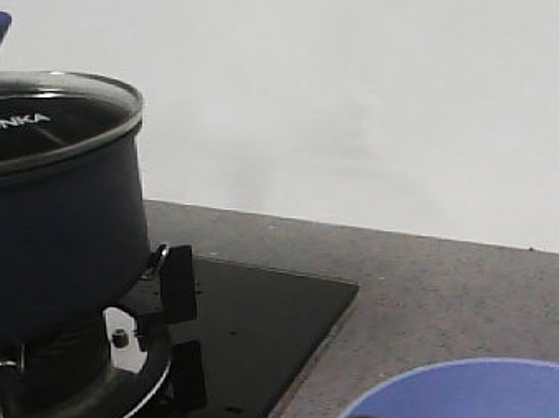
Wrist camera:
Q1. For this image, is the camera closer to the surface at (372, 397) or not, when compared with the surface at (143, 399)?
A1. yes

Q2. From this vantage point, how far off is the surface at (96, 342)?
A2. 17.4 inches

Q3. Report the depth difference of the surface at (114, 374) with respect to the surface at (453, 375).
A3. 4.4 inches

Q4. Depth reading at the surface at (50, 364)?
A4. 16.4 inches

